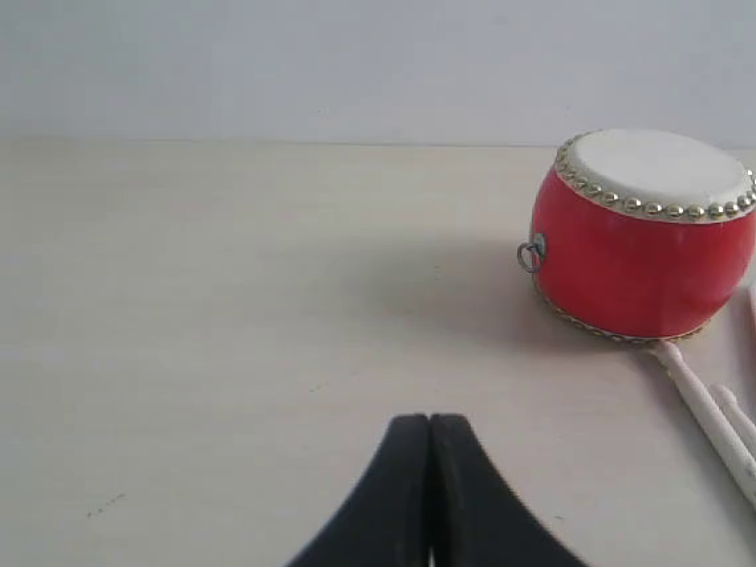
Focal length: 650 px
Hey, how wide's the drum near [638, 251]?
Something like 0.132 meters.
At what distance from the camera does the drum near [638, 251] appear?
About 0.374 meters.
